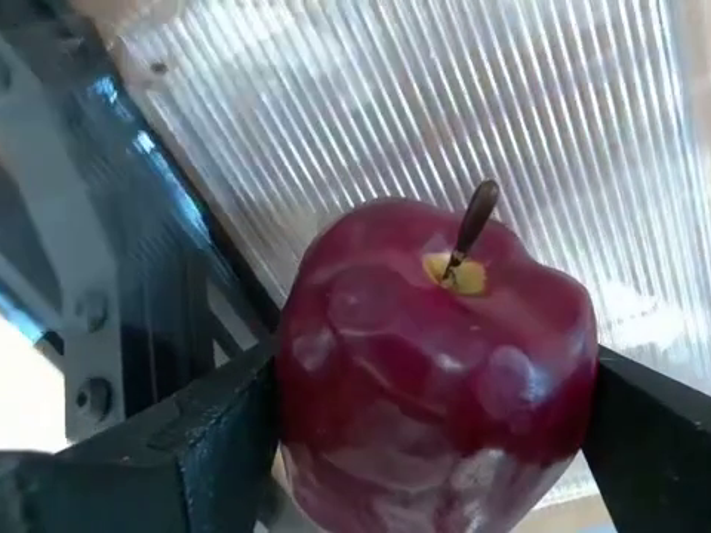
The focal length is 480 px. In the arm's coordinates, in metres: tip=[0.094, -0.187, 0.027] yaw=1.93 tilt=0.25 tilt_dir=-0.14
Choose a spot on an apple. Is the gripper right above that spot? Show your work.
Apple: at (436, 369)
Going straight down, the gripper lands at: (423, 355)
Gap right in the picture ≈ 0.002 m
Gap up in the picture ≈ 0.023 m, after correcting for the viewing angle (in raw pixels, the point is below the landing spot)
Picture right, in the arm's axes = (cos(yaw), sin(yaw)) = (cos(1.93), sin(1.93)) = (-0.352, 0.936)
Picture up, in the arm's axes = (-sin(yaw), cos(yaw)) = (-0.936, -0.352)
Move = gap right × picture right + gap up × picture up = 0.002 × (-0.352, 0.936) + 0.023 × (-0.936, -0.352) = (-0.022, -0.006) m
New position = tip + move = (0.094, -0.187) + (-0.022, -0.006) = (0.072, -0.193) m
Distance to move = √((-0.022)² + (-0.006)²) = 0.023 m
Lined up (within 0.02 m)? 0.023 ≥ 0.02, so no
